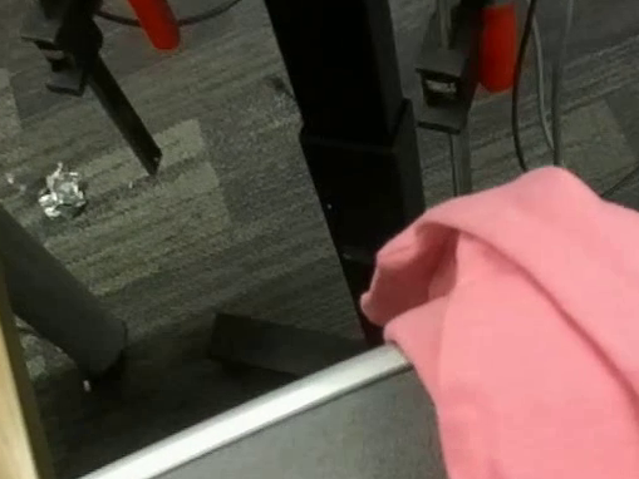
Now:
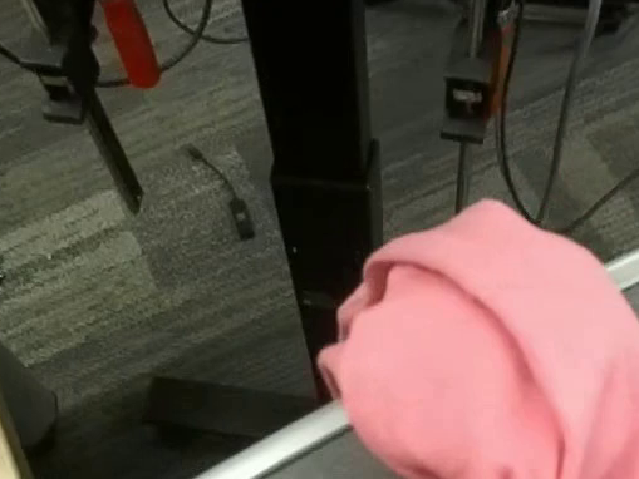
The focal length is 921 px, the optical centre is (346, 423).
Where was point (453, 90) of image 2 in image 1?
[427, 81]
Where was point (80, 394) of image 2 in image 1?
[151, 324]
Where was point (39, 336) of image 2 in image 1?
[116, 264]
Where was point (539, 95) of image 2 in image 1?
out of view
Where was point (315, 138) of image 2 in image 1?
[339, 101]
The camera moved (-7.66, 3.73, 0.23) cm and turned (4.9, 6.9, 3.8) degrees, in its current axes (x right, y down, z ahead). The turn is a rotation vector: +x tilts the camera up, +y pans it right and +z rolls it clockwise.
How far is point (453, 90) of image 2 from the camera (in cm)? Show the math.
Same point in image 1: (427, 81)
Lens distortion: small
Without the rotation = (427, 81) rotated by (-4.9, -6.9, -3.8) degrees = (296, 168)
Shift in x = 296 - 453 = -157 px
Pixels from centre = 296 - 346 = -50 px
Depth = (focal length * move right - pixels from centre * move ahead) / shift = (921 * (-7.66) - (-50) * 0.23) / (-157) = (-7054.86 - (-11.5)) / (-157) = -7043.36 / (-157) = 44.9 cm
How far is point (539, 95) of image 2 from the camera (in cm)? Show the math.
Same point in image 1: out of view, so can't triangulate
Estimated depth ~ 155.1 cm
